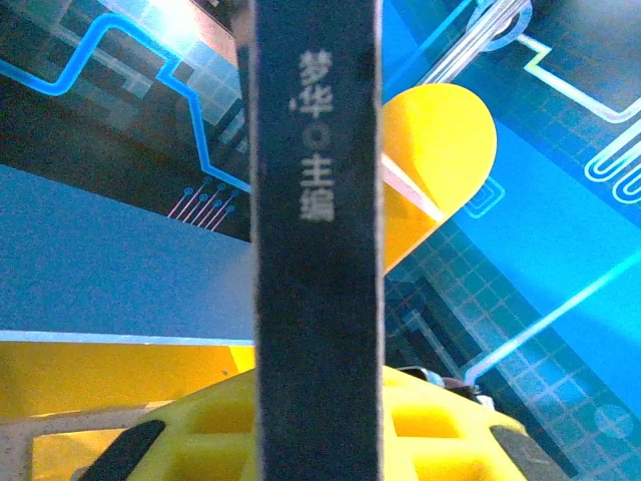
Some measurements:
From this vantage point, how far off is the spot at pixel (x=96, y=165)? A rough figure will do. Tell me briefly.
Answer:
From the lens, the spot at pixel (x=96, y=165) is about 64 cm away.
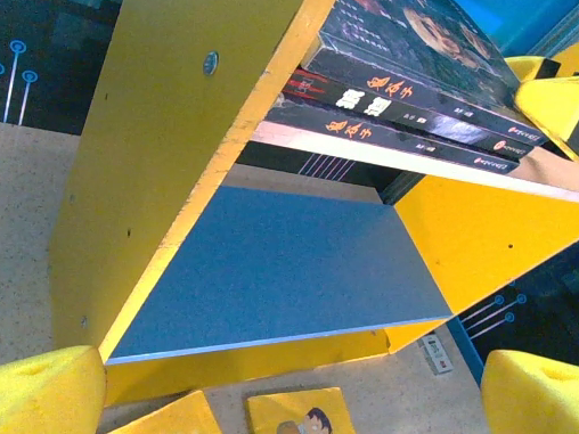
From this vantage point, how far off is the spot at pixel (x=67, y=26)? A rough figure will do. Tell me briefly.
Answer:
From the lens, the spot at pixel (x=67, y=26) is about 53 cm away.
